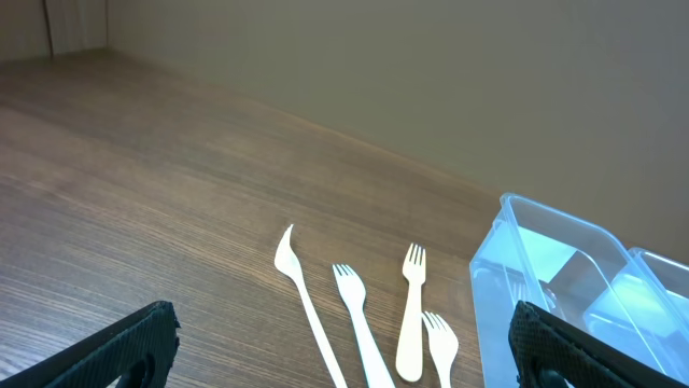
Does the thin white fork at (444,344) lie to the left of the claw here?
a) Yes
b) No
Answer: b
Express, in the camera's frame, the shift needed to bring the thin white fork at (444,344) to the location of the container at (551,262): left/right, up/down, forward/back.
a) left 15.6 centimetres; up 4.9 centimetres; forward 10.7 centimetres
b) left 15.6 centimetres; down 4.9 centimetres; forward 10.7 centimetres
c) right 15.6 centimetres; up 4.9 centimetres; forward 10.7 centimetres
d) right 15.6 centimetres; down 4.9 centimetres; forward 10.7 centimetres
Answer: c
